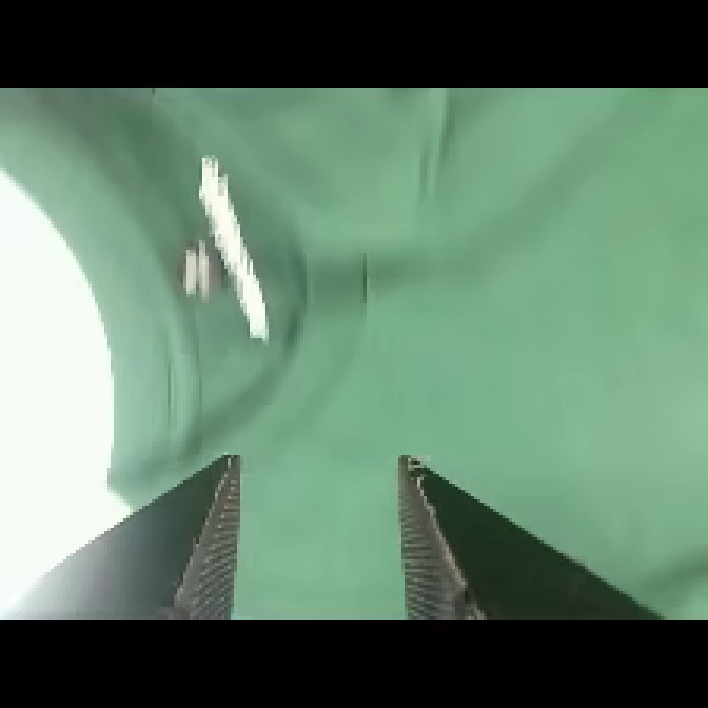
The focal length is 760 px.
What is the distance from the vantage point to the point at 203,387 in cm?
26.9

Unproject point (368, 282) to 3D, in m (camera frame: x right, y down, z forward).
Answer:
(0.013, -0.029, 0.264)

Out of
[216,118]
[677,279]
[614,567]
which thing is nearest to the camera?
[216,118]

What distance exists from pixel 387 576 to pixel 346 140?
0.611ft

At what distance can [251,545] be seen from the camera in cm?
30.4

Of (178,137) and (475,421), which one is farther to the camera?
(475,421)

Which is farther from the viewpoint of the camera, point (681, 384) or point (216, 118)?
point (681, 384)

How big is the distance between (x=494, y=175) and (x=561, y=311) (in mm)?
62

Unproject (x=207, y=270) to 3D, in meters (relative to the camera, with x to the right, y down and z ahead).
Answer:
(-0.040, -0.032, 0.250)

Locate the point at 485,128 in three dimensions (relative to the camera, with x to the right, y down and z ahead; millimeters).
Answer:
(51, -78, 247)

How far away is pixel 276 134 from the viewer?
0.23 m

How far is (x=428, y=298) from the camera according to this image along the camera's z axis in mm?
272

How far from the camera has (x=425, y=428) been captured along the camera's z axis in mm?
298

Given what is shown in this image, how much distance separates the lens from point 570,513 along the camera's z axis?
336 millimetres

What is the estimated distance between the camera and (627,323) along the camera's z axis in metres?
0.29

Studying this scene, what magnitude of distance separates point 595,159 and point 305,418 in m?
0.14

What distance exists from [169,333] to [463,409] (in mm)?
117

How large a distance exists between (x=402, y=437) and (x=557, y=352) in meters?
0.07

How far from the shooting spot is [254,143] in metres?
0.23

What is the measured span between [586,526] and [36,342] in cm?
24.4

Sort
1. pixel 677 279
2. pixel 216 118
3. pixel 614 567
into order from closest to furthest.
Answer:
pixel 216 118, pixel 677 279, pixel 614 567

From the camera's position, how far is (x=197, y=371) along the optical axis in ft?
0.87

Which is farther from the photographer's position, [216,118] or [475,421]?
[475,421]
